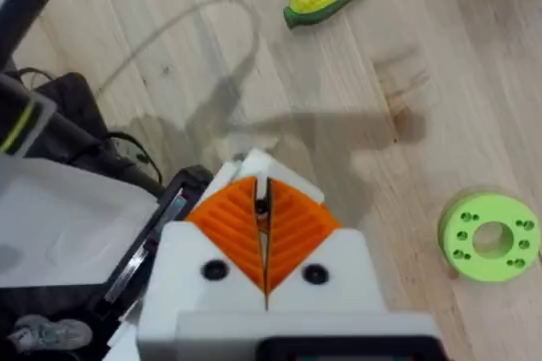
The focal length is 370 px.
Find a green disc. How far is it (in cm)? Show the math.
Position in the image: (494, 265)
Endpoints: (489, 193), (489, 281)
Size in pixels = 281 - 193 = 88 px
Actual size ≈ 8.9 cm
Distance = focal length * actual size / size in pixels = 370 * 8.9 / 88 = 37.4 cm
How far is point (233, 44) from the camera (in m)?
0.38
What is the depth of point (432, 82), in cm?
36.5
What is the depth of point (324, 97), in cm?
37.7
